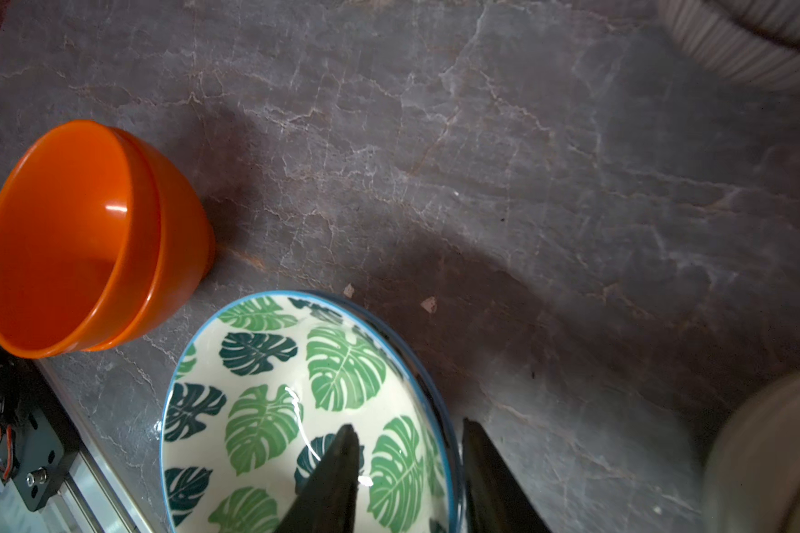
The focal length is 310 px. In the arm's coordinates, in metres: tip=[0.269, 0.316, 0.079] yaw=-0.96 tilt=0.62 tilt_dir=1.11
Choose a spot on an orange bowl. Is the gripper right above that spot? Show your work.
Orange bowl: at (72, 232)
Going straight down, the gripper lands at: (448, 382)
Gap right in the image ≈ -0.221 m
Gap up in the image ≈ 0.075 m
Image right, in the arm's axes = (cos(yaw), sin(yaw)) = (cos(-0.96), sin(-0.96)) = (0.574, -0.819)
Image up, in the arm's axes = (-sin(yaw), cos(yaw)) = (0.819, 0.574)
Move = gap right × image right + gap up × image up = -0.221 × (0.574, -0.819) + 0.075 × (0.819, 0.574) = (-0.065, 0.224) m
New position = tip + move = (0.269, 0.316) + (-0.065, 0.224) = (0.204, 0.540) m
Length of the move = √((-0.065)² + 0.224²) = 0.233 m
Lined up (within 0.02 m)? 0.233 ≥ 0.02, so no
